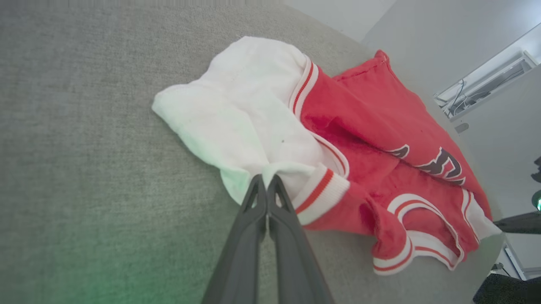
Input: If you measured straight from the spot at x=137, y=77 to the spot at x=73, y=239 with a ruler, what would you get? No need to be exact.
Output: approximately 10 cm
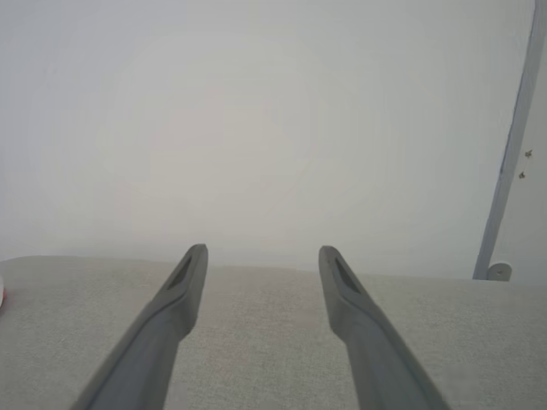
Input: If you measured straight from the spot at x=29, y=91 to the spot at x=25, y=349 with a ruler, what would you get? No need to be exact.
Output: approximately 48 cm
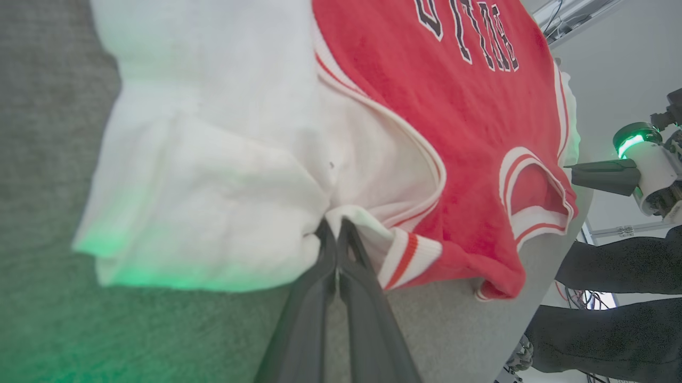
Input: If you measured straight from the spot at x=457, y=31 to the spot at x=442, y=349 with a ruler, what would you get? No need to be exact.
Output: approximately 21 cm
